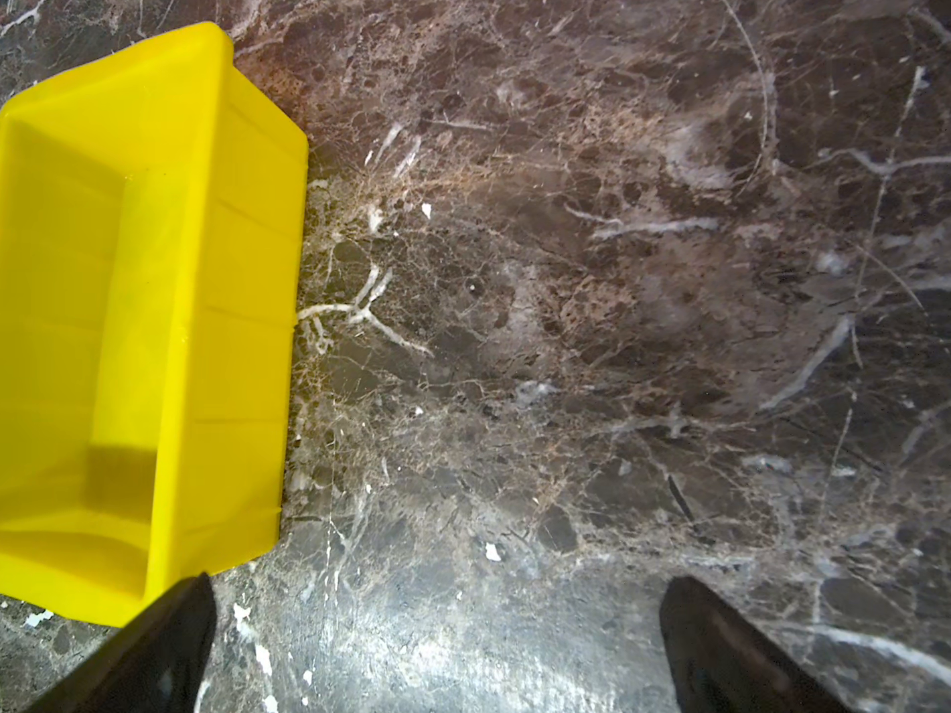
The left/right displacement of the yellow bin at (111, 474) relative to the tool tip is 194 mm to the left.
Along where the gripper points, the separation between its tips and the yellow bin at (111, 474) is 152 mm.
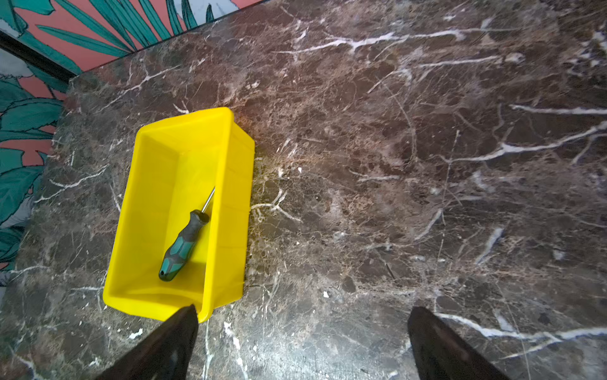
The left/right displacement of the yellow bin at (194, 152) relative to the tool tip is 173 mm to the left.
Along where the gripper points, the separation between its tips and the yellow bin at (194, 152) is 287 mm.
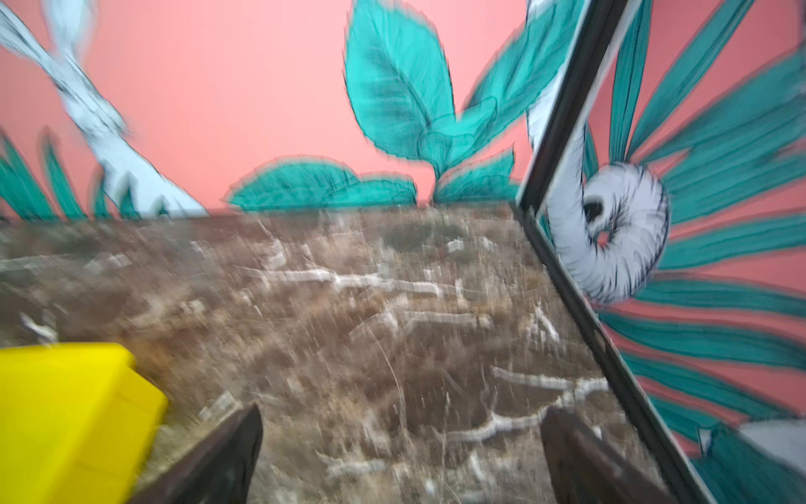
The left/right displacement of the yellow bin at (85, 431) relative to the tool tip is 199 mm to the left.
Along where the gripper points, the separation between its tips and the yellow bin at (85, 431) is 55 mm.
